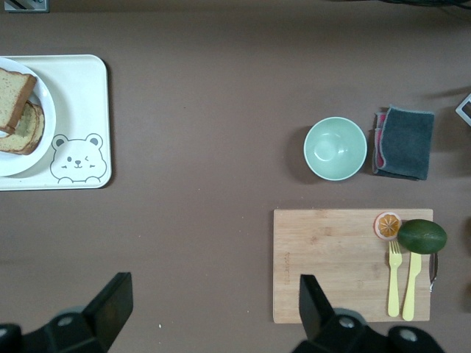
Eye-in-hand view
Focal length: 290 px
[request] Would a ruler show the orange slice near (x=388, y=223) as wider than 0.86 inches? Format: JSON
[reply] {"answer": true}
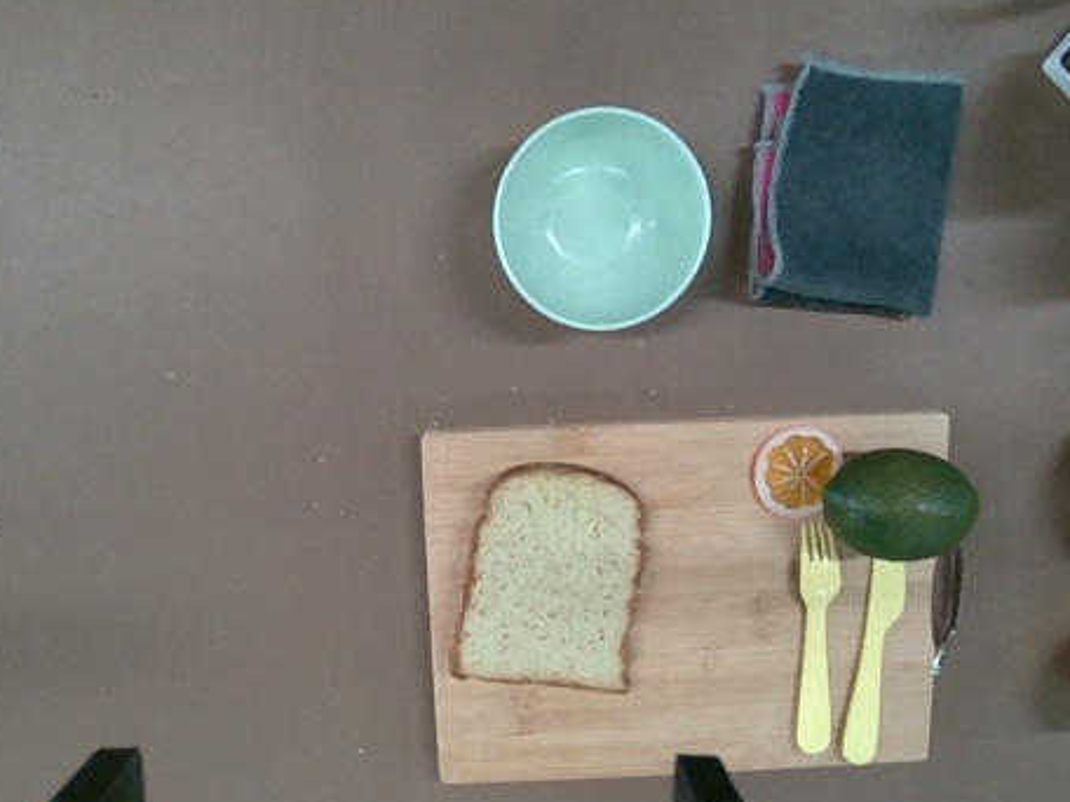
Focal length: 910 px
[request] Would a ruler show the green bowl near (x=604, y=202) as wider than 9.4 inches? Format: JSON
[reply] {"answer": false}
